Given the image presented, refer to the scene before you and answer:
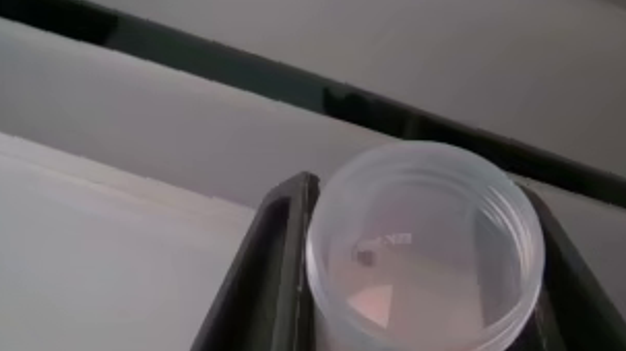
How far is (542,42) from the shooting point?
63.65 inches

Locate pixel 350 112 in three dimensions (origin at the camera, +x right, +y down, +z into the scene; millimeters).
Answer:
(92, -150, 1630)

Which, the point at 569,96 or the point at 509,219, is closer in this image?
the point at 509,219

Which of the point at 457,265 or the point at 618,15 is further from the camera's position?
the point at 618,15

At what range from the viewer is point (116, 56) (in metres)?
1.160

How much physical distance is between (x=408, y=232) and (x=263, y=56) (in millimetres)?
1521

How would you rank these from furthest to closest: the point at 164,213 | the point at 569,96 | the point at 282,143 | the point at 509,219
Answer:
the point at 569,96, the point at 282,143, the point at 164,213, the point at 509,219

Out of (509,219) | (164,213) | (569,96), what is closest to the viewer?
(509,219)

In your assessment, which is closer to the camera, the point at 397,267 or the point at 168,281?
the point at 397,267

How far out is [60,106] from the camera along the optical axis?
118.4 cm

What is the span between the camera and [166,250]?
926 mm

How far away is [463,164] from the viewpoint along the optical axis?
9.8 centimetres

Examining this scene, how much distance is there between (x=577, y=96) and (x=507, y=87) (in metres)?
0.172

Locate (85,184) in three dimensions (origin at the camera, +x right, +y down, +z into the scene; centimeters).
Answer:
(-30.9, 1.4, 92.3)

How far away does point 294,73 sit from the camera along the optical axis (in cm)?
164.2

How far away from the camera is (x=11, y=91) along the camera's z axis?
46.83 inches

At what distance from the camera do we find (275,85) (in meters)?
1.655

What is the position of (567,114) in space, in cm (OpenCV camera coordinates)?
(60.5, -14.3, 158.1)

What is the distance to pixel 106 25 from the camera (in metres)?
1.696

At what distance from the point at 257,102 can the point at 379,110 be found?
1.812ft

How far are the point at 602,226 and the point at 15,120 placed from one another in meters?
1.029

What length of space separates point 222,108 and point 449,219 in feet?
3.495

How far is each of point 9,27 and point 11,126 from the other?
17.0 cm
